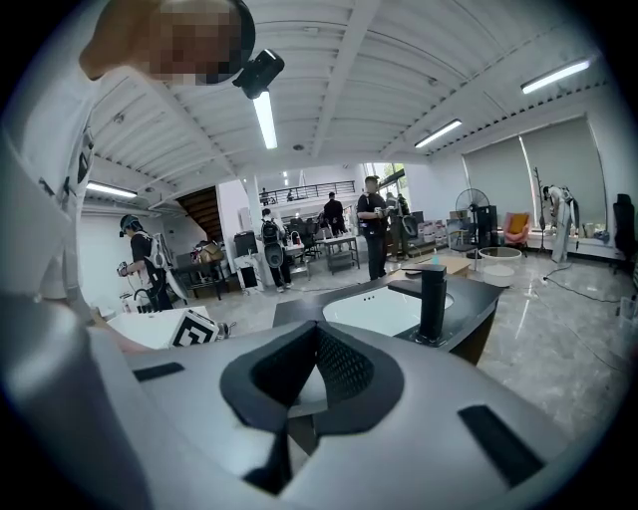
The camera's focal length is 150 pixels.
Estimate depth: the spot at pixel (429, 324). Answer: The depth is 0.28 meters.
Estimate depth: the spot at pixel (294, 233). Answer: The depth is 3.54 meters.
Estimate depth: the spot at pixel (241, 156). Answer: The depth is 2.69 meters.
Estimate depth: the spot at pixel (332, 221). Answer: The depth is 3.92 meters.
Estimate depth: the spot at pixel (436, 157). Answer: The depth is 3.46 meters.
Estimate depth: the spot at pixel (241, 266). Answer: The depth is 2.85 meters.
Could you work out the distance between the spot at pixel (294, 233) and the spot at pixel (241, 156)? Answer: It comes to 2.08 meters.
